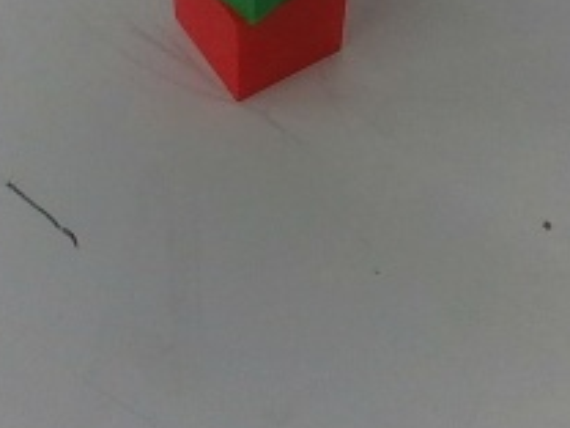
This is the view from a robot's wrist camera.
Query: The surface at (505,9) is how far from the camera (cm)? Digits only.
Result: 50.8
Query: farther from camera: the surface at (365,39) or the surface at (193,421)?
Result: surface at (365,39)
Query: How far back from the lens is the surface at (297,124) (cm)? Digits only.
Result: 47.6
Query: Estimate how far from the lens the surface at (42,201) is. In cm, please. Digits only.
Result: 45.3
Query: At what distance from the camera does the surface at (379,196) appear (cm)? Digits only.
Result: 46.3
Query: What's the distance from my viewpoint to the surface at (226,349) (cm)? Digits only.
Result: 43.0
